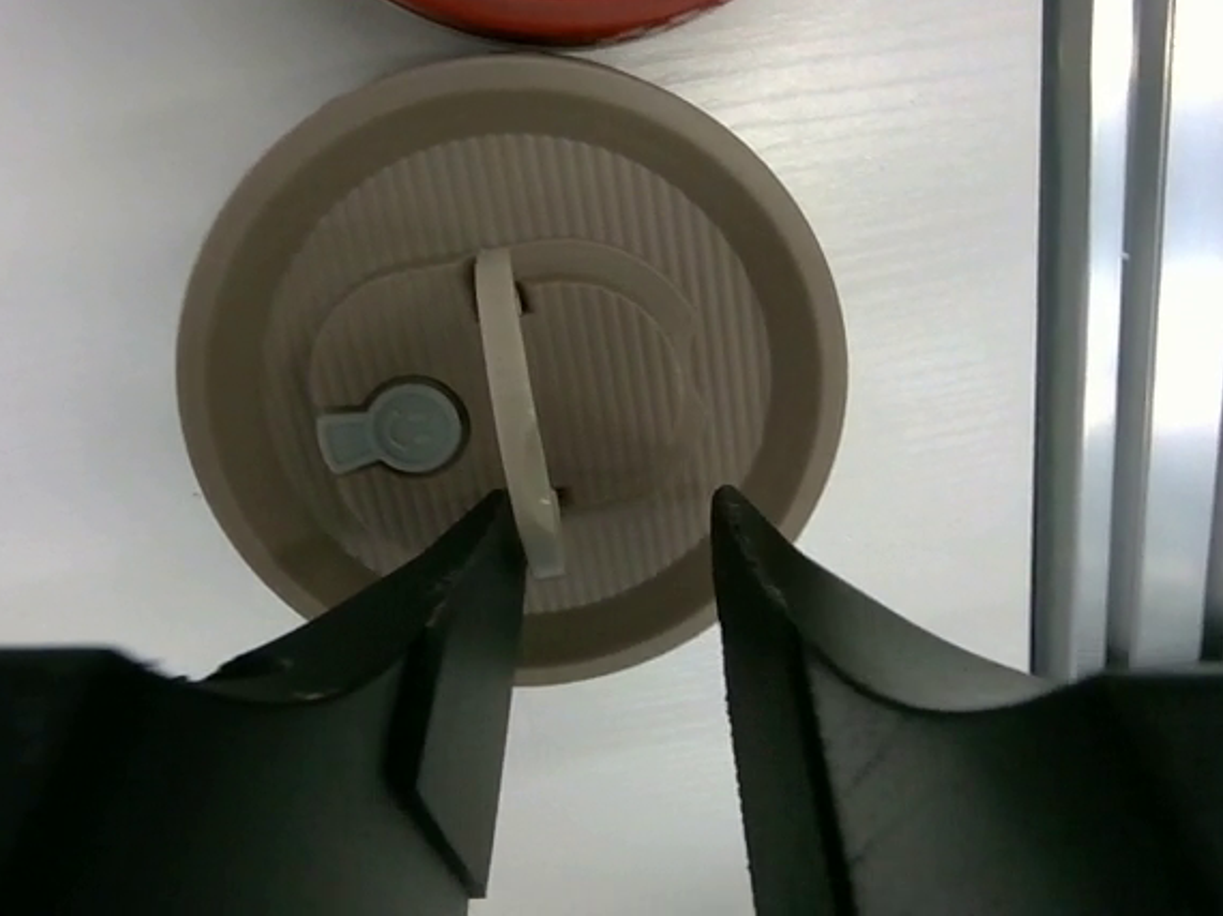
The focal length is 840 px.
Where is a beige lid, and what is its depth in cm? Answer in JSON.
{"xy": [679, 305], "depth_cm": 14.0}
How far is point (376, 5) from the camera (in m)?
0.174
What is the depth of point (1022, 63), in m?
0.189
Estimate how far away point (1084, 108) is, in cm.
19.3
